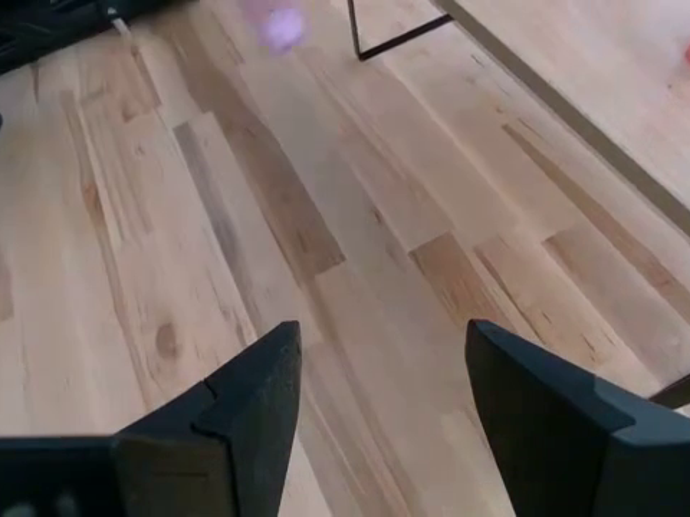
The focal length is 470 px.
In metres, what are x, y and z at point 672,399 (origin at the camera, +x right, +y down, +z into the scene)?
(0.189, 0.082, 0.265)

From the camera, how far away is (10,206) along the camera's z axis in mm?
451

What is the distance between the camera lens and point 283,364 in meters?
0.08

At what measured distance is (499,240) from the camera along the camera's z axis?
1.179ft

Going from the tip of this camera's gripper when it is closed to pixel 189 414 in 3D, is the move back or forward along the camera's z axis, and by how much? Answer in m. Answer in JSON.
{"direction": "back", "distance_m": 0.046}

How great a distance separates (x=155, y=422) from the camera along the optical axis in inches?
2.42

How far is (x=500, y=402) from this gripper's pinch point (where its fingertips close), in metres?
0.03

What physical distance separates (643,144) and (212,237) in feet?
1.03

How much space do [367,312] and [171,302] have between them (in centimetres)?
15.9

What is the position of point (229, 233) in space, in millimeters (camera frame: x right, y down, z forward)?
(-99, -22, 398)

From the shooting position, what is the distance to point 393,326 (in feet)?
1.11

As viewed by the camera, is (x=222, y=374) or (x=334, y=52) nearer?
(x=222, y=374)

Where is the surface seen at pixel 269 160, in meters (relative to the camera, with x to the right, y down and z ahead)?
(-0.070, -0.091, 0.432)

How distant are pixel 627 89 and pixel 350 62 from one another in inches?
12.29

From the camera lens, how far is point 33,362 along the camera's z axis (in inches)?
14.37

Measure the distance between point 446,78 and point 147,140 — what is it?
30.3 cm

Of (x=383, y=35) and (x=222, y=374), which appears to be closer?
(x=222, y=374)

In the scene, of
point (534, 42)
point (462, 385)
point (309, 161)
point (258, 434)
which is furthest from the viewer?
point (309, 161)

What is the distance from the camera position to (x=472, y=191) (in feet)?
1.26

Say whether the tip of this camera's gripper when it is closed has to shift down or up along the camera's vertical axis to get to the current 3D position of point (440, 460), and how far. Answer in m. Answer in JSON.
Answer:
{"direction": "down", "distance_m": 0.109}

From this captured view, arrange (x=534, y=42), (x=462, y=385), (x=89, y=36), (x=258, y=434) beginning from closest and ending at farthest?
(x=258, y=434) → (x=534, y=42) → (x=462, y=385) → (x=89, y=36)

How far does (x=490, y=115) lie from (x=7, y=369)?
0.46 m

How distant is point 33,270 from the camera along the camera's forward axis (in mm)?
410

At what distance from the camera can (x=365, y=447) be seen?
30.2cm

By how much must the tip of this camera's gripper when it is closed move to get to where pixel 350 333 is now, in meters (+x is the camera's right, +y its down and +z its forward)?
(-0.007, 0.036, 0.232)

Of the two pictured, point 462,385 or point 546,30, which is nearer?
point 546,30

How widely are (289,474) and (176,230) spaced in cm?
22.7
